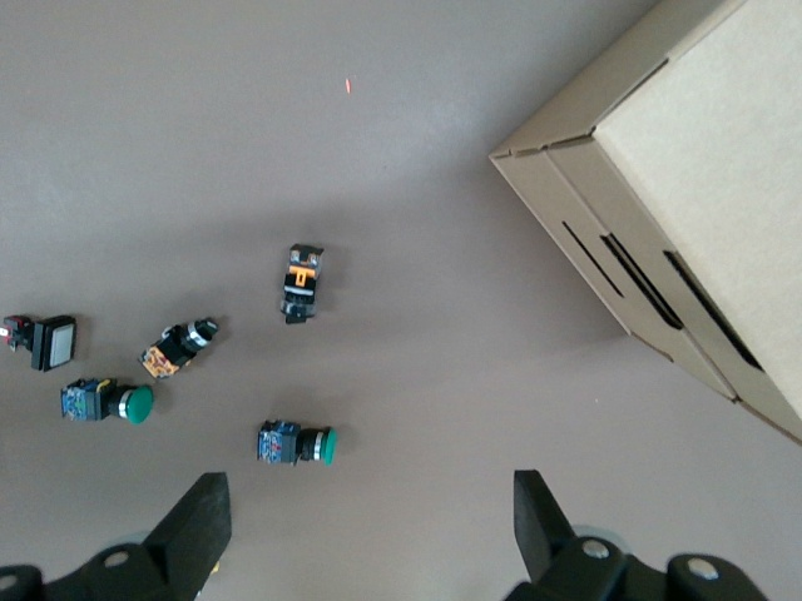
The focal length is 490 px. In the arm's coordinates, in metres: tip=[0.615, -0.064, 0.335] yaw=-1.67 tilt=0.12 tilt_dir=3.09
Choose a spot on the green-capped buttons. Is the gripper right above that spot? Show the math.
Green-capped buttons: at (296, 442)
Going straight down, the gripper lands at: (387, 283)
Offset right in the picture ≈ -0.098 m
Offset up in the picture ≈ -0.162 m
Picture right, in the arm's axes = (cos(yaw), sin(yaw)) = (cos(-1.67), sin(-1.67)) = (-0.099, -0.995)
Picture up, in the arm's axes = (-sin(yaw), cos(yaw)) = (0.995, -0.099)
Move = offset right * picture right + offset up * picture up = -0.098 * (-0.099, -0.995) + (-0.162) * (0.995, -0.099) = (-0.151, 0.114) m
Target = tip + move = (0.615, -0.064) + (-0.151, 0.114) = (0.464, 0.050) m
Length of the move = sqrt((-0.151)^2 + 0.114^2) = 0.189 m
Lined up (within 0.02 m)? 0.189 >= 0.02, so no
